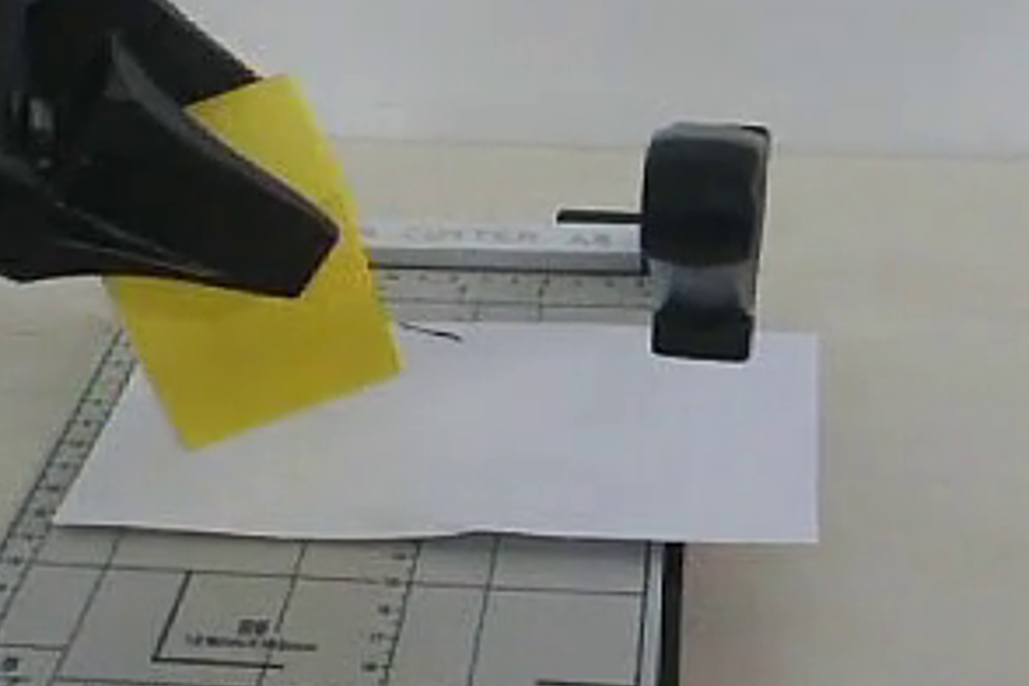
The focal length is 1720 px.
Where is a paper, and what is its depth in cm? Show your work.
Pixel: (537, 428)
Endpoints: (107, 427), (818, 434)
Size in the image = sqrt((818 - 107)^2 + (434 - 427)^2) = 711 px
Real size ≈ 20.1 cm
Depth = focal length * real size / size in the image = 1720 * 20.1 / 711 = 48.6 cm
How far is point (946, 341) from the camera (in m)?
0.575
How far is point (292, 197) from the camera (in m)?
0.403
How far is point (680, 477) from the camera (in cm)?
46.3
